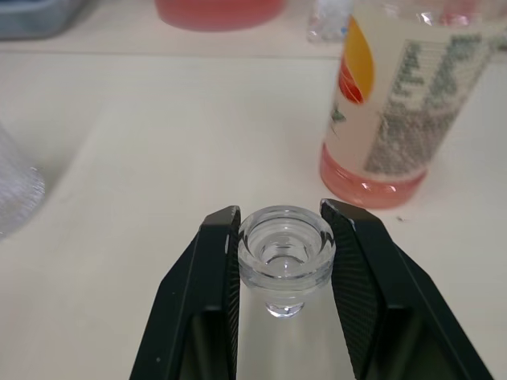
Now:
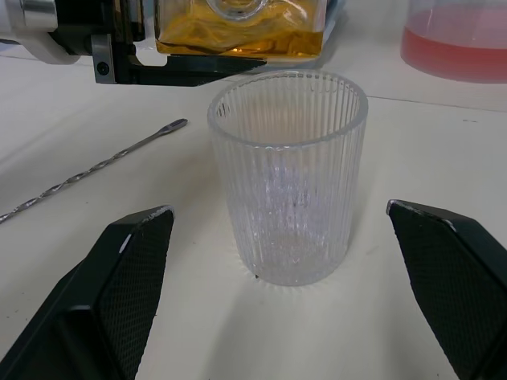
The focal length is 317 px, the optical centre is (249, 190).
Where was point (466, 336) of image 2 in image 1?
on the gripper
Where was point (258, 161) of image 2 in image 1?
out of view
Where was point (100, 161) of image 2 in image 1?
out of view
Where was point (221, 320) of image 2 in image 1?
out of view
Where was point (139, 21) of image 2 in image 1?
out of view
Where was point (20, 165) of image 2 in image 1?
out of view
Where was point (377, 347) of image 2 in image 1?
[30, 281]
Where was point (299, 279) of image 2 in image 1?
out of view
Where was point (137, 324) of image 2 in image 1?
on the gripper
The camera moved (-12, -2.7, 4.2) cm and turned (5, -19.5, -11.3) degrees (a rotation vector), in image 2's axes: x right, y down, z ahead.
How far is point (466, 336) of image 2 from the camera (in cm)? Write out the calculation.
In image 1: it moves with the camera, so can't triangulate
Estimated depth ~ 6.8 cm
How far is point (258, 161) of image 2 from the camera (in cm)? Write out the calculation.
In image 1: out of view, so can't triangulate
Estimated depth ~ 12.0 cm
